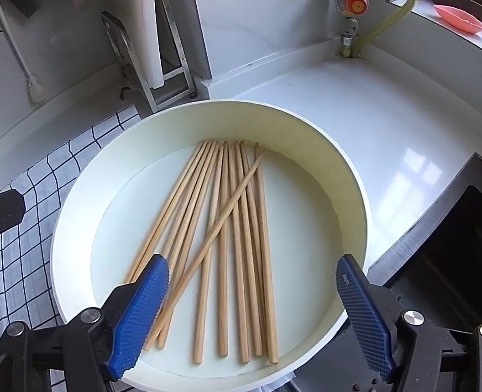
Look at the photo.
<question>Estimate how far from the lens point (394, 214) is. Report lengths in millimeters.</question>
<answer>Point (394, 214) sits about 284 millimeters away.</answer>
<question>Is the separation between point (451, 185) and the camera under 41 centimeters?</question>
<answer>Yes</answer>
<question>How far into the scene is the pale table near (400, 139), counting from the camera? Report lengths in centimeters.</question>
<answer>Maybe 34.5 centimeters.</answer>
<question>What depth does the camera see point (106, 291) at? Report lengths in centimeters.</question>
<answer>It's about 24.8 centimeters away.</answer>
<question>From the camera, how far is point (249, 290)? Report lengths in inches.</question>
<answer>About 9.2 inches.</answer>
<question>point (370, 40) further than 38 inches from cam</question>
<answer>No</answer>
